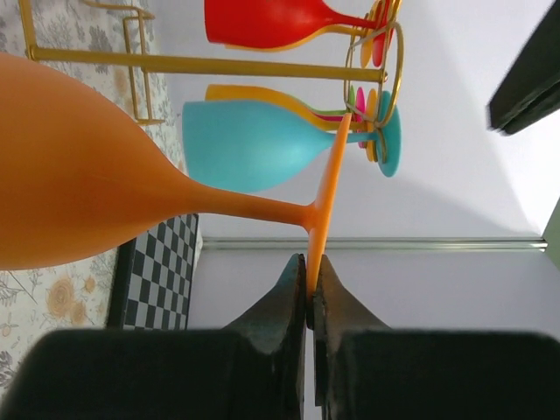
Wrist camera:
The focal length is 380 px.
How far does the bowl at pixel (43, 175) sit from the point at (468, 274)? Report lengths in cm. A rough figure will do. Write numbers in words.
one hundred one centimetres
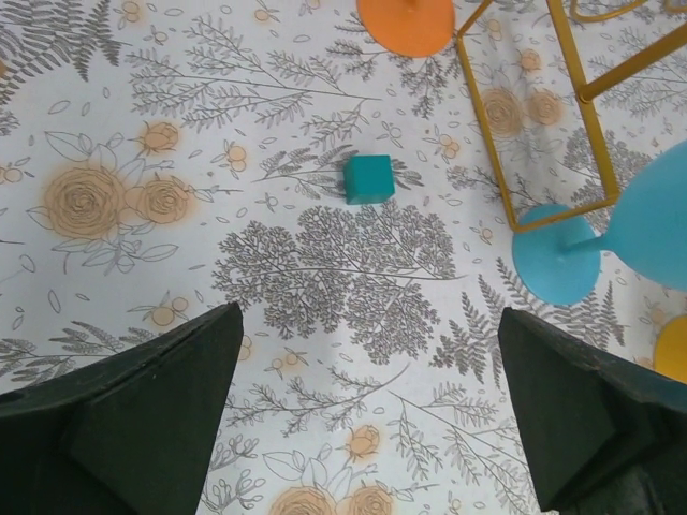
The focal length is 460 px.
How far does the teal cube at pixel (366, 178) sit from the point at (136, 335)? Report lengths in cm. A rough figure will do. Write numbers in words.
sixteen centimetres
